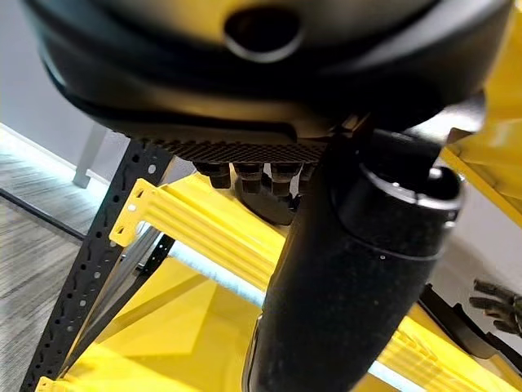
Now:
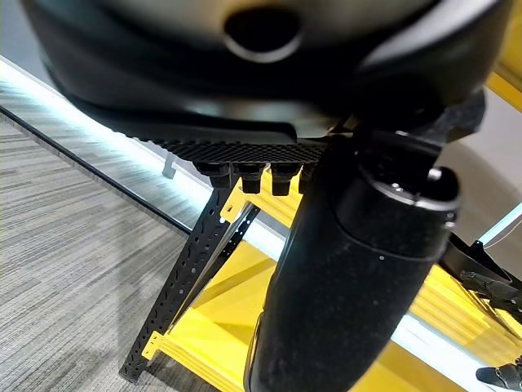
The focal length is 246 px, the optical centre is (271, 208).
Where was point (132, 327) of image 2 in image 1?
[23, 369]
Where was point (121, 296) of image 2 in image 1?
[8, 332]
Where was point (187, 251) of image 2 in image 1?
[76, 280]
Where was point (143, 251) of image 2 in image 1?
[42, 275]
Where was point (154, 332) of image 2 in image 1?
[43, 377]
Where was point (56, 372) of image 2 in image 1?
out of view
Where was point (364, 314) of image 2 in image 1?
on the gripper
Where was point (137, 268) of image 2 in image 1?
[32, 297]
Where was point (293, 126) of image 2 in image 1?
on the gripper
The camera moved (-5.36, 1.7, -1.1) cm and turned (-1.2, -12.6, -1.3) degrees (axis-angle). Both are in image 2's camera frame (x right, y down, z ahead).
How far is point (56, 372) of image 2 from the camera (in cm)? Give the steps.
Match in image 1: out of view, so can't triangulate
Depth by eye ≈ 50.6 cm
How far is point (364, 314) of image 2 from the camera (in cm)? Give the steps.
Match in image 1: it moves with the camera, so can't triangulate
Depth by eye ≈ 6.7 cm
